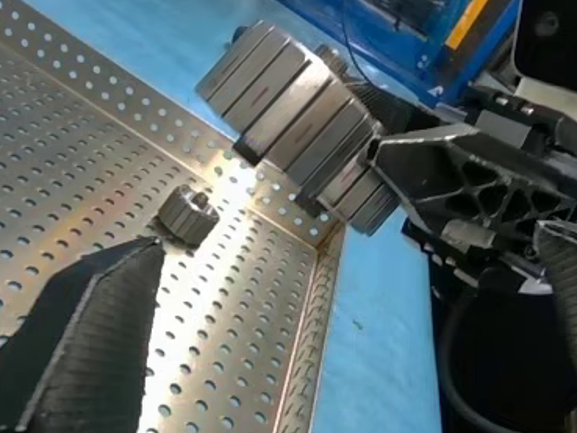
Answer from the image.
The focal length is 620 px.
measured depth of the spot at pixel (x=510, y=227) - 0.175m
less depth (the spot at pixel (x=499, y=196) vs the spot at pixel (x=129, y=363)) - the spot at pixel (x=129, y=363)
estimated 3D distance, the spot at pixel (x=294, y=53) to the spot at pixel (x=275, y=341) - 0.248m
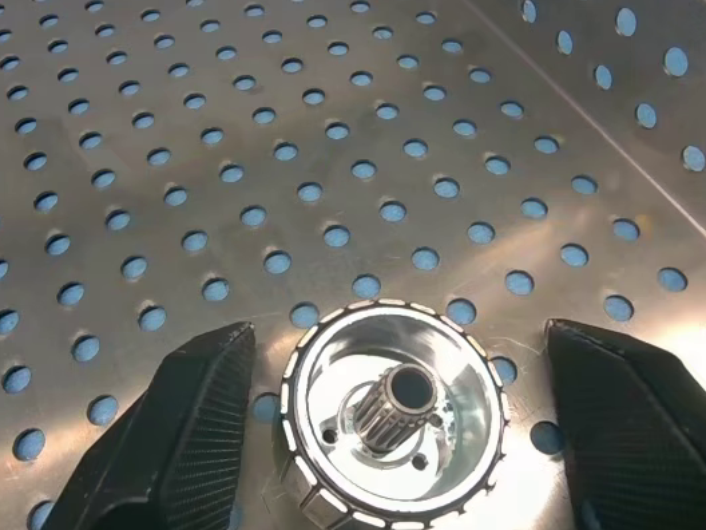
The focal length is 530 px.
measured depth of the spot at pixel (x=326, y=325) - 0.095m
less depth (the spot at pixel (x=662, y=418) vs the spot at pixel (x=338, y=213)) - the spot at pixel (x=662, y=418)
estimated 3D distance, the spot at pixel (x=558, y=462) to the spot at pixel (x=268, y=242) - 0.080m
